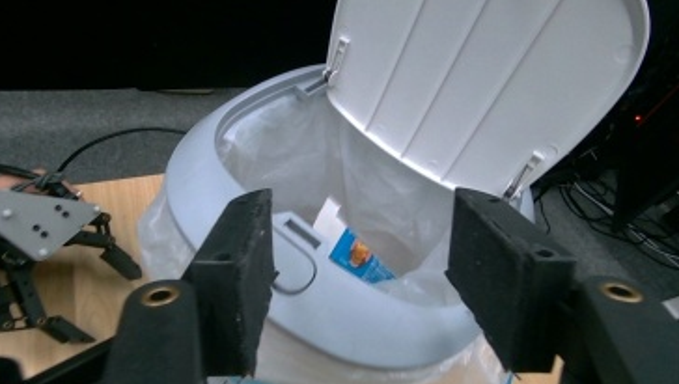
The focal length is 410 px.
Can you tell me which is farther away, the spot at pixel (x=15, y=185) or the spot at pixel (x=465, y=371)?
The spot at pixel (x=15, y=185).
I'm wondering how far the spot at pixel (x=433, y=170) is from the spot at pixel (x=465, y=371). Measure in m. A rough figure will do.
About 0.14 m.
Say the depth of the spot at pixel (x=409, y=230). Measure in m. A rough figure will do.
About 0.33 m.
Which object, the spot at pixel (x=290, y=230) or the spot at pixel (x=433, y=170), has more distance to the camera?
The spot at pixel (x=433, y=170).
Where along the depth axis is the spot at pixel (x=43, y=325), counting from the camera in m? A rough figure will do.
About 0.32 m.
Looking at this photo, what's the depth of the spot at pixel (x=638, y=178) in m? A rough figure will do.
About 1.58 m.
Roughly how far is the spot at pixel (x=290, y=230) from the spot at pixel (x=43, y=325) in the actual scene in m? A rough figure will do.
About 0.27 m.
If I drew a straight line from the spot at pixel (x=15, y=185) to the spot at pixel (x=409, y=230), how long would it be in m? A rough figure will do.
About 0.31 m.
